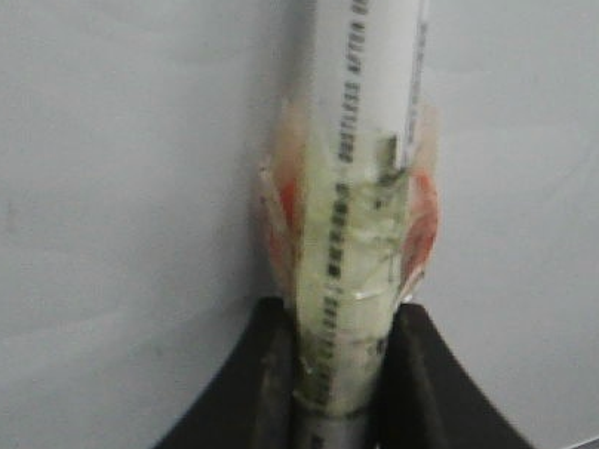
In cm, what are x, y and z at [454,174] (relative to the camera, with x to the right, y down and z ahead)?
(2.9, -0.9, 13.4)

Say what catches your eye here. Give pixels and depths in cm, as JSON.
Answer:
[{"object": "white marker", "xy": [363, 119], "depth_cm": 10.8}]

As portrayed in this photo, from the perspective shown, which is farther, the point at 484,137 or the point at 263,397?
the point at 484,137

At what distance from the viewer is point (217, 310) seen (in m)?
0.133

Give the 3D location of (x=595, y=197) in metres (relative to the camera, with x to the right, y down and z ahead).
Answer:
(0.061, -0.005, 0.149)

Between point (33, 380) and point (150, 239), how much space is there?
1.24 inches

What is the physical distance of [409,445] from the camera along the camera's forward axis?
8.8 centimetres

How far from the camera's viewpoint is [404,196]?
11.2 cm

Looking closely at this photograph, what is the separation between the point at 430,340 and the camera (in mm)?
101

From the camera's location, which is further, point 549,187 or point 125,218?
point 549,187

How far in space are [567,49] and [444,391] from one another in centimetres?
7.1

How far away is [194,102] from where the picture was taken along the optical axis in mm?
113

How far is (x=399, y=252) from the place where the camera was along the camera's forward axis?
11.7 cm

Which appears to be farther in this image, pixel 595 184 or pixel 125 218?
pixel 595 184

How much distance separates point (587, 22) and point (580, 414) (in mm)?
106

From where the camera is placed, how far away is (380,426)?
0.108m

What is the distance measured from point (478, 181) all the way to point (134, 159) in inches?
2.50

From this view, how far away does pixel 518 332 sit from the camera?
0.535ft
